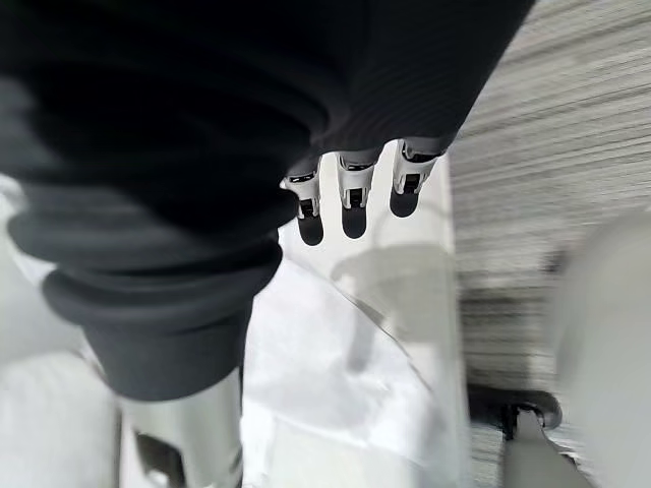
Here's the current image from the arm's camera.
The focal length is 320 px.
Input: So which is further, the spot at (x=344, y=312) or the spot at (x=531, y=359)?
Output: The spot at (x=531, y=359) is the farther one.
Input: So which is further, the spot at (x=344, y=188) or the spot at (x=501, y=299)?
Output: The spot at (x=501, y=299) is the farther one.
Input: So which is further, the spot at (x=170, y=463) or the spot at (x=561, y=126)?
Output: The spot at (x=561, y=126) is the farther one.
